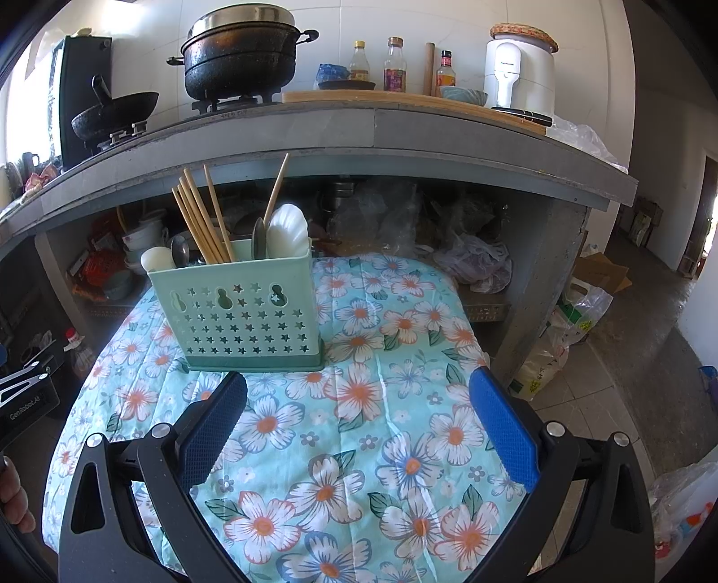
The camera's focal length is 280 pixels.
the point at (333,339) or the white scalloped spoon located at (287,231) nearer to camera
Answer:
The white scalloped spoon located at (287,231), by the look of it.
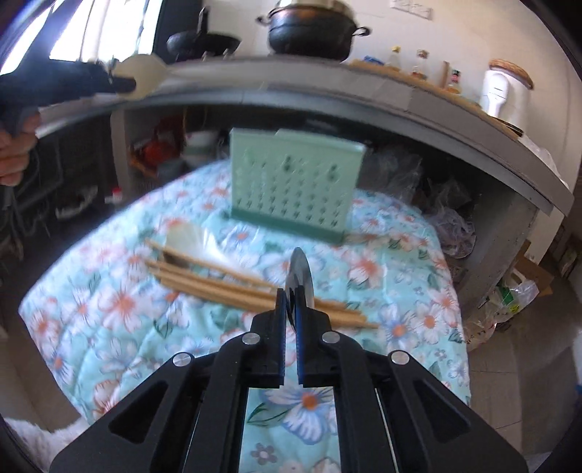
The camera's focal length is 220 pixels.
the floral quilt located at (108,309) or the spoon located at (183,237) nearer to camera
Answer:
The floral quilt, by the look of it.
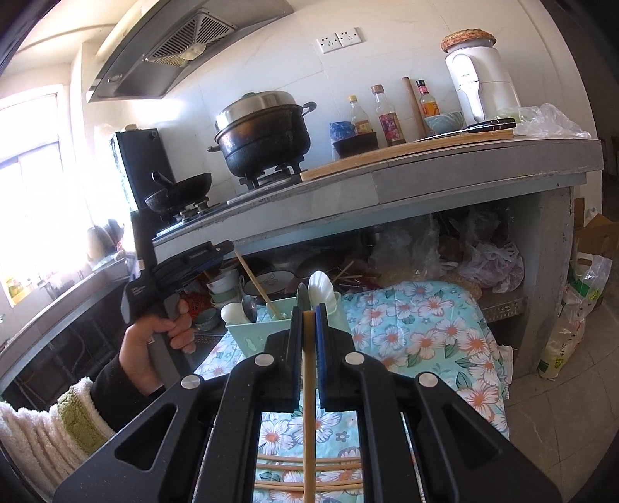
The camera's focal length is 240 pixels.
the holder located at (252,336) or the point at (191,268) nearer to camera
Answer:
The point at (191,268), by the look of it.
